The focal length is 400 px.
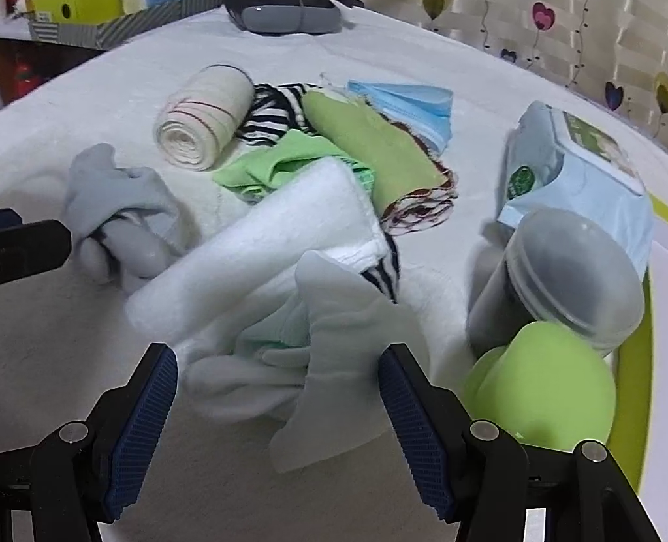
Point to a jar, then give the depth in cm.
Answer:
(558,276), 13.9 cm

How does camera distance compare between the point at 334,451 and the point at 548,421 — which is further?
the point at 334,451

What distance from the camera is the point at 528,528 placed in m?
0.127

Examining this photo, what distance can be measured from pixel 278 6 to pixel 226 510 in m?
0.472

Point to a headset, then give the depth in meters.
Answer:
(290, 9), 0.394 meters

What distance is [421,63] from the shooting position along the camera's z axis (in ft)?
1.328

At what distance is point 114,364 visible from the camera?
148 mm

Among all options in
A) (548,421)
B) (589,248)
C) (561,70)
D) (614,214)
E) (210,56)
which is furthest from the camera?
(561,70)

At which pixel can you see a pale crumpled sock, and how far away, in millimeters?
(336, 335), 116 millimeters

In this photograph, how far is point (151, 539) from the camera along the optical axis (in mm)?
108

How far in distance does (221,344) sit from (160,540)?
8.0cm

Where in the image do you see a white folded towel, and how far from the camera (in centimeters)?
(277, 237), 14.1 centimeters

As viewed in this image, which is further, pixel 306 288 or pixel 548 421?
pixel 306 288

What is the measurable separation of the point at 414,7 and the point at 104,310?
2.200 feet

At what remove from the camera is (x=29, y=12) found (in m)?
0.537

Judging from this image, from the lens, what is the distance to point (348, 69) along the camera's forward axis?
0.362 m

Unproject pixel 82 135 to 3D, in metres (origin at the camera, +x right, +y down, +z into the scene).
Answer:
(-0.187, -0.102, 0.247)

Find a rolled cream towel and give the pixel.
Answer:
(202,120)

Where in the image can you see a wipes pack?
(571, 172)

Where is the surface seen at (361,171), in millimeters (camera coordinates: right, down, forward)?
(14, -49, 197)

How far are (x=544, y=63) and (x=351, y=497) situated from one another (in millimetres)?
749

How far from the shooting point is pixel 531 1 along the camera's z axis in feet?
1.672

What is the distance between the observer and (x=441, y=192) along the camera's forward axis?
20.3 centimetres
